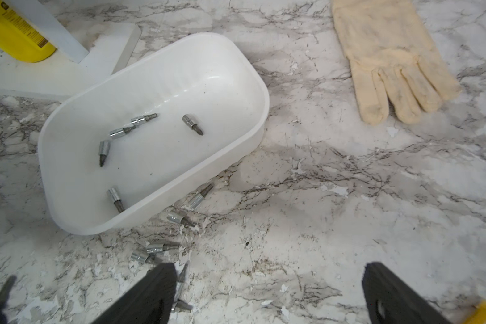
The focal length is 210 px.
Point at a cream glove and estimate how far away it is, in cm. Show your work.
Location: (397, 65)
Opposite edges: (350, 63), (432, 39)
Size in pixels = sqrt((432 - 350)^2 + (63 - 39)^2) = 85 px
Real size ≈ 12.9 cm
Depth = focal length * real size / size in pixels = 210 * 12.9 / 85 = 31.9 cm
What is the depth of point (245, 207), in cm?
25.2
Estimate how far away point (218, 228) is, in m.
0.245
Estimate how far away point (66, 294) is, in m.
0.230
